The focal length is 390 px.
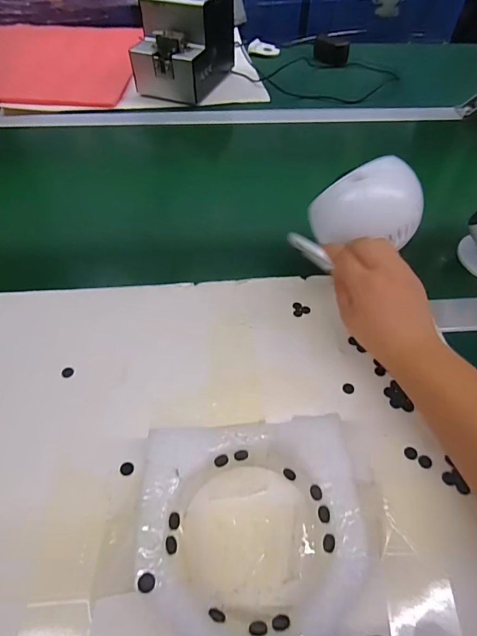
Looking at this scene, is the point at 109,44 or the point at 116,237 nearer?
the point at 109,44

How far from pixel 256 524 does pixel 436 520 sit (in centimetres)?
13.5

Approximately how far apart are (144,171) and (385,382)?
1106 millimetres

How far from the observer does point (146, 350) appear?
1.229ft

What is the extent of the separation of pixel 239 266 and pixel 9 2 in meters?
0.939

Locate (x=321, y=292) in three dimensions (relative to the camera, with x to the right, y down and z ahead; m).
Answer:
(0.091, -0.029, 0.423)

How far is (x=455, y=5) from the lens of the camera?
36.40 inches

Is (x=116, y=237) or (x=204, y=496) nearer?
(x=204, y=496)

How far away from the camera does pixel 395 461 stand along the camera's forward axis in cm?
32.6

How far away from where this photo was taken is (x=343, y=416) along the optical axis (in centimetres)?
34.5

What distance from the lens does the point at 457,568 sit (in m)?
0.286

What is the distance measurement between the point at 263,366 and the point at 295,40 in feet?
3.111

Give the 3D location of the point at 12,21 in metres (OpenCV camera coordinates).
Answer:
(-0.545, -0.715, 0.891)

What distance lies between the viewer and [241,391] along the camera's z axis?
1.175 ft

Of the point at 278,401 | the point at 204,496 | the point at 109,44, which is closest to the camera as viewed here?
the point at 204,496

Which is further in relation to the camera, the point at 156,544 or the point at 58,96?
the point at 58,96

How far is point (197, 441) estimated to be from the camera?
0.961 ft

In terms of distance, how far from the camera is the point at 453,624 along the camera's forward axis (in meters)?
0.269

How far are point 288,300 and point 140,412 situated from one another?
186mm

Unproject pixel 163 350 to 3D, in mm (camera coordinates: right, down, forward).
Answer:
(-72, 30, 378)

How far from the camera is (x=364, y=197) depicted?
13.67 inches

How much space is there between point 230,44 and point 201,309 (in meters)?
0.624

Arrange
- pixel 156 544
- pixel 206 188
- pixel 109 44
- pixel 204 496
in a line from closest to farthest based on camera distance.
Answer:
pixel 156 544
pixel 204 496
pixel 109 44
pixel 206 188
